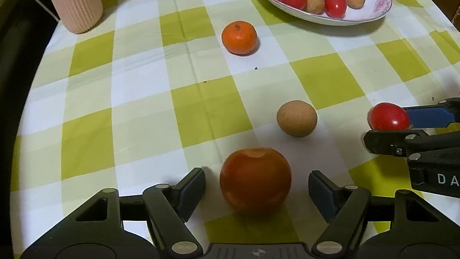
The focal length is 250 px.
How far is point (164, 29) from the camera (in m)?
0.238
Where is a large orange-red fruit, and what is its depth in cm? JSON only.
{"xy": [256, 177], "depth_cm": 12.5}
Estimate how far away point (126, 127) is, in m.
0.178
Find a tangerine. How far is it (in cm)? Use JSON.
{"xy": [239, 36], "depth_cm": 20.7}
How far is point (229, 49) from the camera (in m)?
0.216
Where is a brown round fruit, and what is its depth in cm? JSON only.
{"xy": [296, 116], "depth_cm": 17.3}
